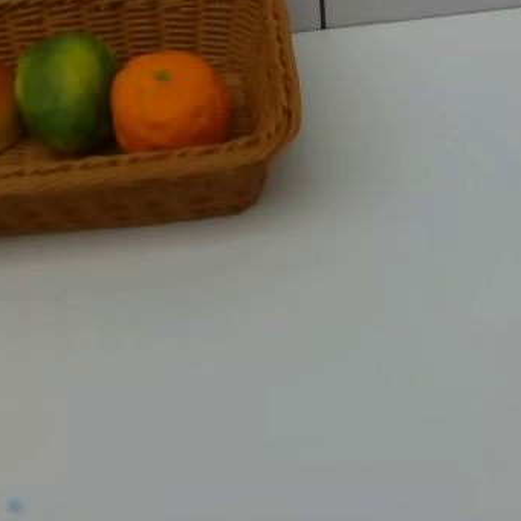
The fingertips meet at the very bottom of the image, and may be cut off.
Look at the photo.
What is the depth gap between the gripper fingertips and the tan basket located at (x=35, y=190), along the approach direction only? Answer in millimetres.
approximately 362 millimetres
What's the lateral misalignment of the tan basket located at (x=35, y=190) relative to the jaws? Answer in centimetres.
left 12.0 centimetres
